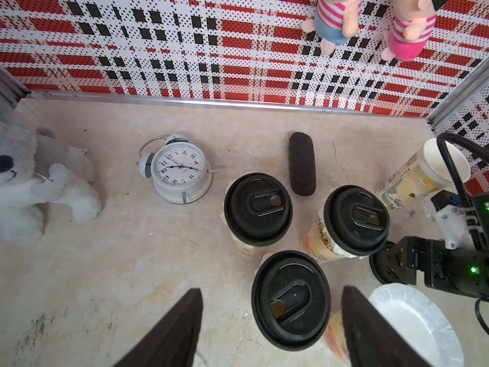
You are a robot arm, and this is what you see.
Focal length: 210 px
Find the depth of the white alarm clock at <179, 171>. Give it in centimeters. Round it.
41 centimeters
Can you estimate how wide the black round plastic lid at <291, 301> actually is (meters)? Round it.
0.08 meters
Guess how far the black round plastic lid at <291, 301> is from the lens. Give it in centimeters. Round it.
21 centimeters
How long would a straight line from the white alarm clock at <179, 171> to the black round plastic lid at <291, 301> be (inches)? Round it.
12 inches
